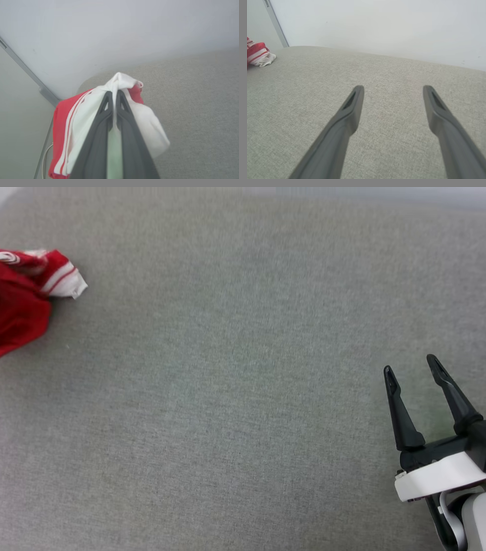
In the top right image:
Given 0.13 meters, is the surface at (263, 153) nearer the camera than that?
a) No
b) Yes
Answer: a
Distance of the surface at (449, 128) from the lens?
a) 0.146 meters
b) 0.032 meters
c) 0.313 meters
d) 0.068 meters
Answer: d
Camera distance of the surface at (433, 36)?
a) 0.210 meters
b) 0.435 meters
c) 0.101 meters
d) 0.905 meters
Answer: b
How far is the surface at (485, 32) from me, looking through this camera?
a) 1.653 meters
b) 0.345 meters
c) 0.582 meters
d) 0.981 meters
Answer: b
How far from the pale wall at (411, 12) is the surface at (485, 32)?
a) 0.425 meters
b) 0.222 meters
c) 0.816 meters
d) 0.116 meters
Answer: b
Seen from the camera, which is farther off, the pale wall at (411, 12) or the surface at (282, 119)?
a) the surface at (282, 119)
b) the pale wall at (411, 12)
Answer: b
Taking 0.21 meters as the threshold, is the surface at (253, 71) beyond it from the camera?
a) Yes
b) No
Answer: a
